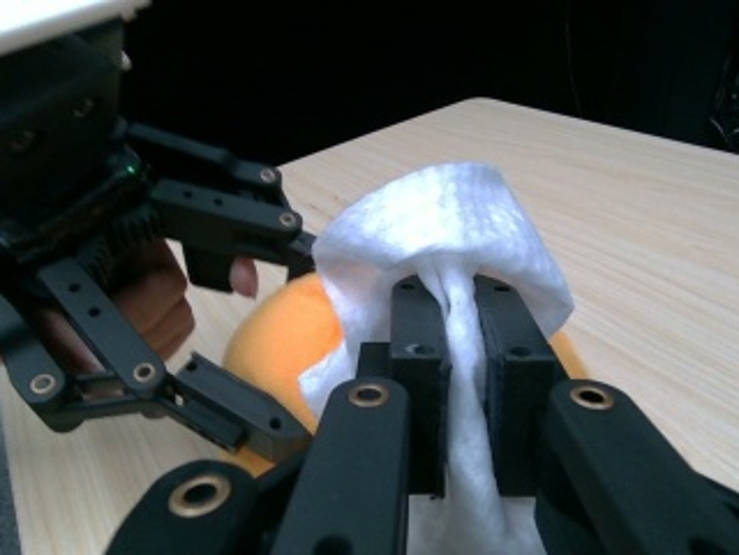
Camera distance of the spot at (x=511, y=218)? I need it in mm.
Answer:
101 mm
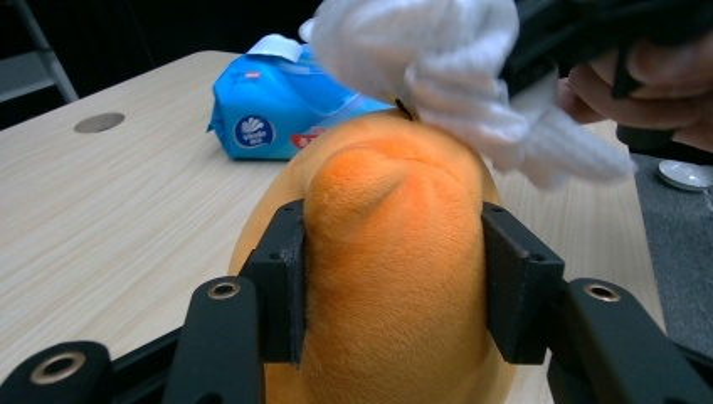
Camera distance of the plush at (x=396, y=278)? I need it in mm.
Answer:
75 mm
